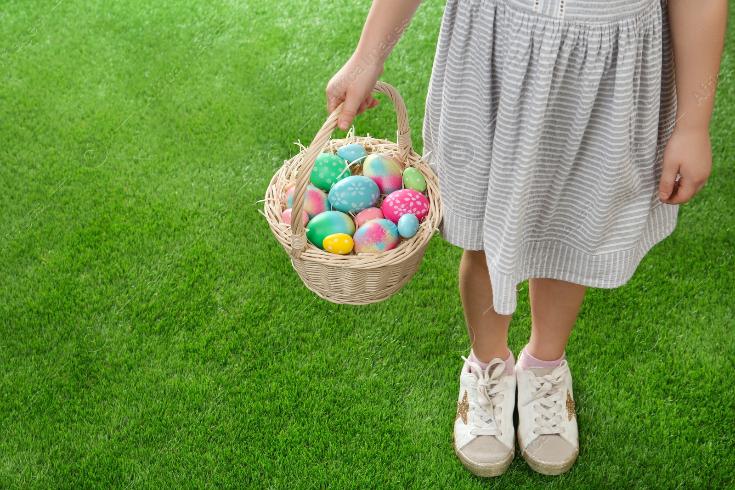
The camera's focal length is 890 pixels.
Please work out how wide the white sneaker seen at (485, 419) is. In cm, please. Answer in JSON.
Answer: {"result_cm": 7.2}
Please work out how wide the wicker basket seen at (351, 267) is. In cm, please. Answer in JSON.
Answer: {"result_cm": 20.2}
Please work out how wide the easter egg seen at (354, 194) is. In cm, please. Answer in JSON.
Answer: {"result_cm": 4.6}
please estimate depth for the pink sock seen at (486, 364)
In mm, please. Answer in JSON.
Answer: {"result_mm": 1139}
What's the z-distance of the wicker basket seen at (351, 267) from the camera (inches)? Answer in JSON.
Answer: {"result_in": 39.3}
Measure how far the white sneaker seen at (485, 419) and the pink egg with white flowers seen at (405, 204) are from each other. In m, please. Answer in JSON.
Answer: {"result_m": 0.289}
